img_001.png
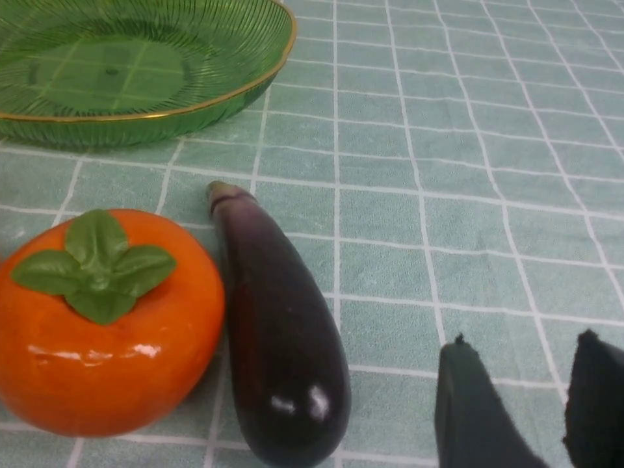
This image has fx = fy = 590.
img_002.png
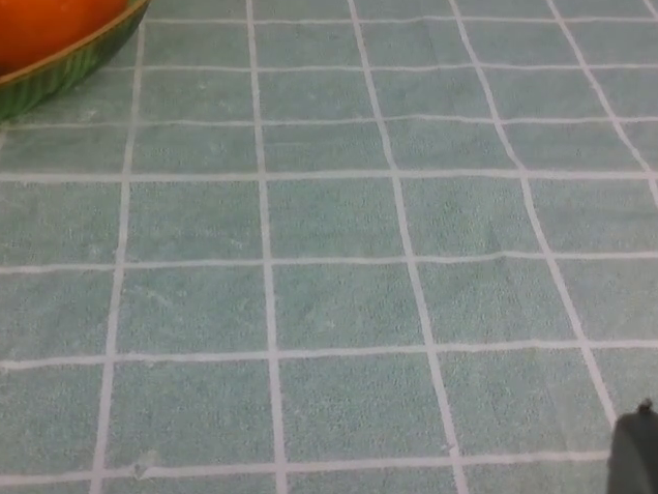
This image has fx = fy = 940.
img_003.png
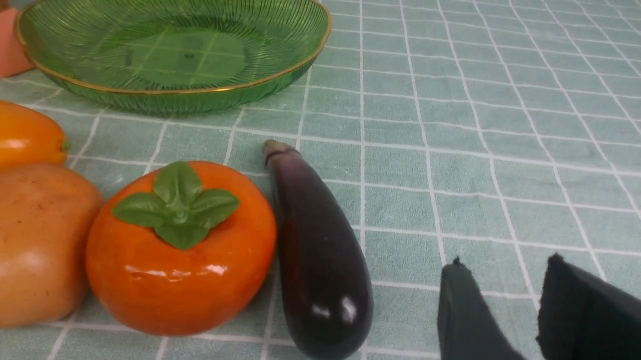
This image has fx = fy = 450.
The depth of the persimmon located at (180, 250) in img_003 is 18.2 centimeters.
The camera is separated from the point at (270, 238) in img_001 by 24.3 centimeters.
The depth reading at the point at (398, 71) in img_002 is 39.2 centimeters.
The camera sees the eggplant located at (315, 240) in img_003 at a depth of 20.4 centimeters.
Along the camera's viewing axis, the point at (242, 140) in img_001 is 36.0 centimeters out.
